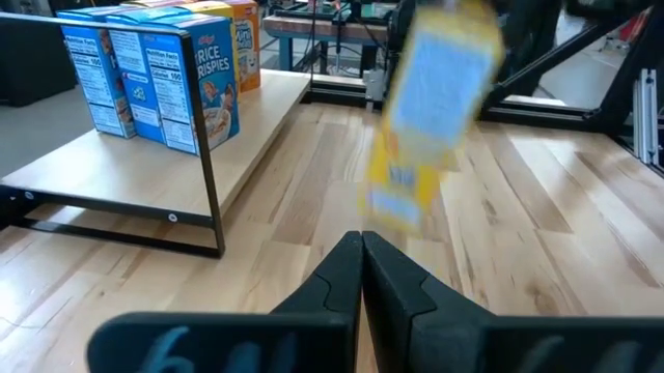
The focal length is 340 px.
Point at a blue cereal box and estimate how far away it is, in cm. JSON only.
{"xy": [209, 29], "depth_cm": 30.8}
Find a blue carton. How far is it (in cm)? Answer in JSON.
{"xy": [130, 52], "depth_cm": 30.6}
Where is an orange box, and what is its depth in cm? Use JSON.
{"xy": [247, 78], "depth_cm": 50.4}
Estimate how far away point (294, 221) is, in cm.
33.3
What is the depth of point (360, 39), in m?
1.528
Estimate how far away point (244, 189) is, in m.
0.374
